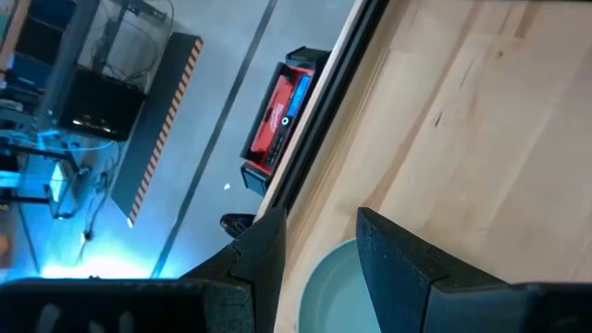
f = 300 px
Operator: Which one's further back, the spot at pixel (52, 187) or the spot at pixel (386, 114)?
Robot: spot at pixel (52, 187)
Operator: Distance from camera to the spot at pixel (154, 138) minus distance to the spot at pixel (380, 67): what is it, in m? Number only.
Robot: 2.0
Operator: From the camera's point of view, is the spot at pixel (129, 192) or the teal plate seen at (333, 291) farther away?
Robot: spot at pixel (129, 192)
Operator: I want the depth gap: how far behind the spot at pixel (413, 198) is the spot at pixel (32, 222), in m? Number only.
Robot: 3.4
